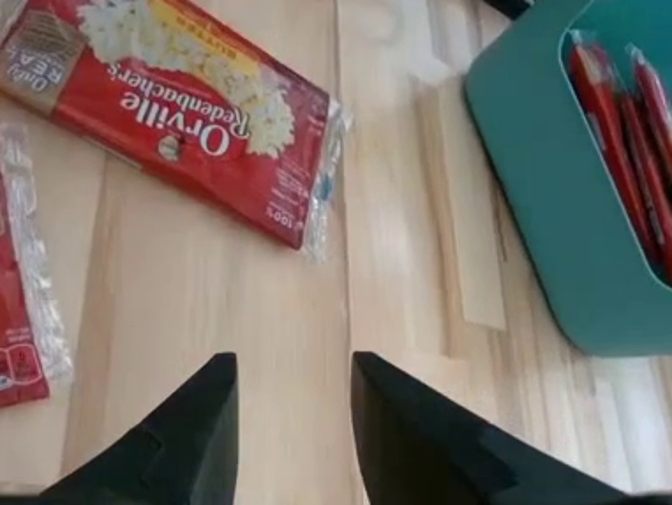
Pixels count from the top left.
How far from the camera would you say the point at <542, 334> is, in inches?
16.4

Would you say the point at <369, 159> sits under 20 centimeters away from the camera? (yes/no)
No.

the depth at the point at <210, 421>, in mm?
73

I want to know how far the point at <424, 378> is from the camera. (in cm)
32.5

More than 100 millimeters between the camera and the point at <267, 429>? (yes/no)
Yes.

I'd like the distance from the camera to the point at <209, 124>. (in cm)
26.6

